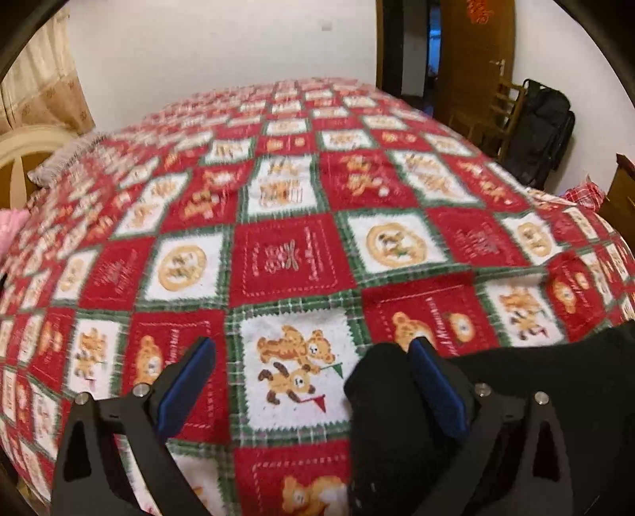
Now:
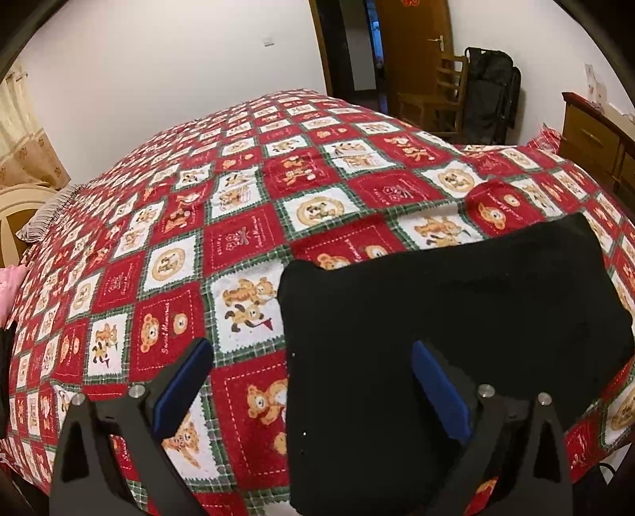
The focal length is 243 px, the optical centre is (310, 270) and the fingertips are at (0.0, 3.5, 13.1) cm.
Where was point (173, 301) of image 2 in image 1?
[183, 330]
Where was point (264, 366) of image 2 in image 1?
[309, 457]
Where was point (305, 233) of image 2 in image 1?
[383, 279]
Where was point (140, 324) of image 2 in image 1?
[136, 348]
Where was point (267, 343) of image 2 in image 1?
[317, 430]
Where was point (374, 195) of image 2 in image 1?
[458, 239]
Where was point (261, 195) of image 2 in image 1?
[317, 199]
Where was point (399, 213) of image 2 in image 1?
[490, 276]
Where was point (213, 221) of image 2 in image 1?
[249, 220]
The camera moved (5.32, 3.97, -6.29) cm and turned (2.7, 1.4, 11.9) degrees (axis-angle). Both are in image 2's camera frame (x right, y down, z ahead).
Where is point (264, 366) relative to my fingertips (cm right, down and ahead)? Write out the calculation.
In image 1: (309, 457)
Lens distortion: too large to triangulate
Depth ≈ 16.6 cm
Right of the camera ≈ -3.3 cm
Down from the camera ≈ 7.0 cm
From the fingertips = (right, down, depth) - fingertips = (-3.3, 7.0, 16.6) - (0.0, 3.5, 13.1) = (-3.3, 3.5, 3.5) cm
Between the fingers? no
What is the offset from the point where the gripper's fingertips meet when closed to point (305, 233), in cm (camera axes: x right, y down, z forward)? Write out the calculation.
In image 1: (383, 279)
Lens distortion: small
Corrected for the turn = (383, 279) rotated by (-2.7, -1.4, -11.9) degrees = (378, 276)
Shift in x = 378 - 305 = 73 px
Pixels from centre = 378 - 310 = 68 px
Depth = (focal length · move right - pixels from centre · move ahead) / shift = (243 · 5.32 - 68 · (-6.29)) / 73 = (1292.76 - (-427.72)) / 73 = 1720.48 / 73 = 23.6 cm
Right of the camera = (x - centre x) · depth / focal length = (305 - 310) · 23.6 / 243 = -0.5 cm
Down from the camera = (y - centre y) · depth / focal length = (233 - 270) · 23.6 / 243 = -3.6 cm
From the fingertips = (right, down, depth) - fingertips = (-0.5, -3.6, 23.6) - (0.0, 3.5, 13.1) = (-0.5, -7.1, 10.5) cm
Between the fingers? no
